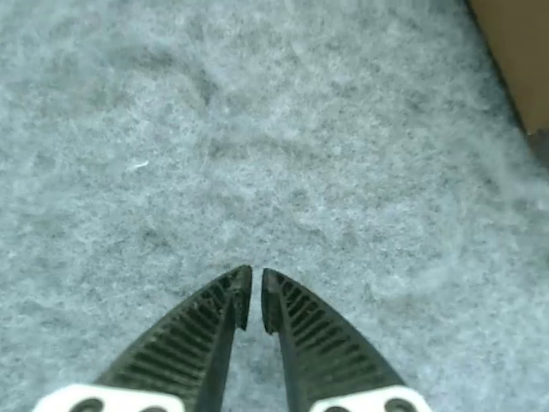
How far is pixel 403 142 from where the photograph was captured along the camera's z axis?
0.146 m

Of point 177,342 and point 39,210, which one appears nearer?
point 177,342

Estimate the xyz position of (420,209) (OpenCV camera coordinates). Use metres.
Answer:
(0.050, 0.001, 0.143)

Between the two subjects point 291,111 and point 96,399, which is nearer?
point 96,399

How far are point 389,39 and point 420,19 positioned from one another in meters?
0.015

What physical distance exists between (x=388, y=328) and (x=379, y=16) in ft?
0.389

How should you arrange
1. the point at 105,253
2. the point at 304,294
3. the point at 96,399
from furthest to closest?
the point at 105,253 → the point at 304,294 → the point at 96,399

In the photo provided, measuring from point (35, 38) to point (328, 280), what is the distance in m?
0.141

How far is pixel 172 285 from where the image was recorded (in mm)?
134

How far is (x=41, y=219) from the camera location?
0.445 ft

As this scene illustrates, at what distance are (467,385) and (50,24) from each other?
201mm

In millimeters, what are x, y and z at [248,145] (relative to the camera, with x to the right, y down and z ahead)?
(-13, -23, 143)

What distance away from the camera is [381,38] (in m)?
0.152

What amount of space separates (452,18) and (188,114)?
0.111m

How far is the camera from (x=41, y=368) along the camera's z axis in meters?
0.129

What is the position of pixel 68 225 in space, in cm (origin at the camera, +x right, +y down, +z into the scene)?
(-7.6, 0.7, 13.6)

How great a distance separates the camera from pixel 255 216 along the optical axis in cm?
13.9

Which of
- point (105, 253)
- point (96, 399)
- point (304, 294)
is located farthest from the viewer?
point (105, 253)

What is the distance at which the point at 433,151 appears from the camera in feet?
0.479

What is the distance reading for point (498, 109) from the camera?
0.491 feet

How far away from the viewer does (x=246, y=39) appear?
5.85 inches

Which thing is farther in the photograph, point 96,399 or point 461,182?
point 461,182
